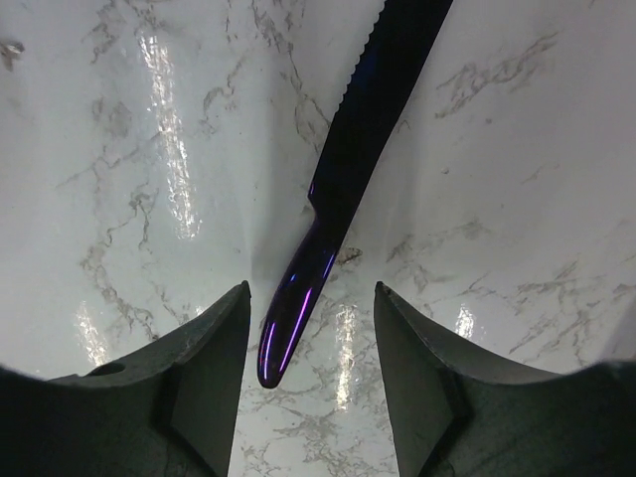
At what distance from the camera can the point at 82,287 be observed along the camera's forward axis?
0.531 feet

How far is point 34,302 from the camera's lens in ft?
0.543

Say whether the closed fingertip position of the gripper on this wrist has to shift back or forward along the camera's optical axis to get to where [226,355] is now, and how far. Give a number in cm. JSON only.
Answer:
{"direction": "back", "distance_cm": 4.2}

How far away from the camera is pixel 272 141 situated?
13.1cm

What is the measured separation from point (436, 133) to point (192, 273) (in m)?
0.108

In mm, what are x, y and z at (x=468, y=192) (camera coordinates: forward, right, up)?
(142, 56, 17)

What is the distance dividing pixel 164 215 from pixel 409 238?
0.094 m

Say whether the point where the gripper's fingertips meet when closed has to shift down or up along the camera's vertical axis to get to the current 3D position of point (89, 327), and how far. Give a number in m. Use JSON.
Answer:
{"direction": "down", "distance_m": 0.019}

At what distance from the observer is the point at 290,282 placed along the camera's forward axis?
0.158 metres

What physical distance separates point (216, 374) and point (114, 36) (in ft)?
0.334

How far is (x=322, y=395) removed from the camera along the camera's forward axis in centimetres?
19.9

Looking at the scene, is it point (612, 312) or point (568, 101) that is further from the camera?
point (612, 312)

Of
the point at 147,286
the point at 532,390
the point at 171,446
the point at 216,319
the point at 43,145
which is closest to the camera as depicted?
the point at 532,390

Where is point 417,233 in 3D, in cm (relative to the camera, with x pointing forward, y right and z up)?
(15.0, 3.9, 0.3)

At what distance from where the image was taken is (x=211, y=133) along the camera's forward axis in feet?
0.426

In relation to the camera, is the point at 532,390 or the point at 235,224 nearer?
the point at 532,390

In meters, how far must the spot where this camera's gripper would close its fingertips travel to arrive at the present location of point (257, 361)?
0.054

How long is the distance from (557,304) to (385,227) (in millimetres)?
89

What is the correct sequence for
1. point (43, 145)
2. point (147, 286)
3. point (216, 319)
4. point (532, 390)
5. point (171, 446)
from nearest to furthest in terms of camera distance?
1. point (532, 390)
2. point (171, 446)
3. point (216, 319)
4. point (43, 145)
5. point (147, 286)

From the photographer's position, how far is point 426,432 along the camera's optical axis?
0.260 ft

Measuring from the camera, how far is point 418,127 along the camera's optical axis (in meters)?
0.130

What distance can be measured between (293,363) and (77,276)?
0.335 ft

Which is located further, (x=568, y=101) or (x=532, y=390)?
(x=568, y=101)

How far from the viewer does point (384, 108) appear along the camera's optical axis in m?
0.125

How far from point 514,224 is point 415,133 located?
0.181 feet

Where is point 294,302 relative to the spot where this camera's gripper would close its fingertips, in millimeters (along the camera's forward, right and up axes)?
(13, -7, -5)

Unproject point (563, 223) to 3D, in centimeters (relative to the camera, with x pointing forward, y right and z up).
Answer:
(14.9, 9.6, 0.6)
